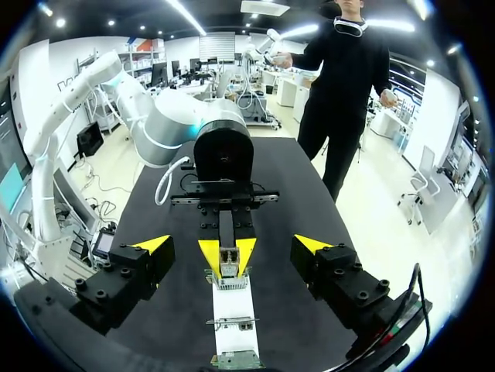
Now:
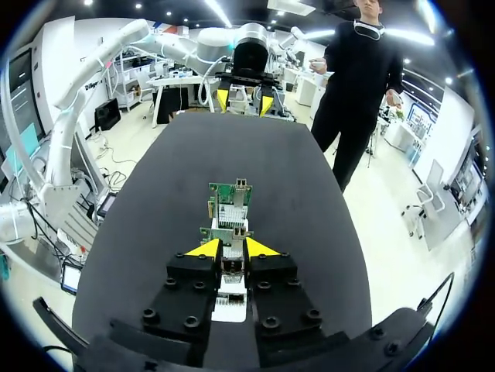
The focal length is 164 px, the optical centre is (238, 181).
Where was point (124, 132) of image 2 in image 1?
[109, 155]
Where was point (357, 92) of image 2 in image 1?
[345, 96]
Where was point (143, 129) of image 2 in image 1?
[127, 151]
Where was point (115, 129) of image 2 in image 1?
[99, 154]
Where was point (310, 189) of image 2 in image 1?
[309, 223]
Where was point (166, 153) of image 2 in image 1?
[150, 198]
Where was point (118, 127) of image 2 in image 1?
[102, 151]
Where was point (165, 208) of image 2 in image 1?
hidden
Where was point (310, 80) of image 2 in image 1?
[290, 80]
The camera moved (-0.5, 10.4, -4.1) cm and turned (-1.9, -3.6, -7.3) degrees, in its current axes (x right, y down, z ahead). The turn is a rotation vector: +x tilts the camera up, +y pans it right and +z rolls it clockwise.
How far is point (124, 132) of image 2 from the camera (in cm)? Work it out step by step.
In image 1: (109, 155)
Lens distortion: too large to triangulate
Depth ≈ 221.6 cm
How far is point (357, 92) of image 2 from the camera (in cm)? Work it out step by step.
In image 1: (345, 96)
Lens distortion: too large to triangulate
Depth ≈ 63.8 cm
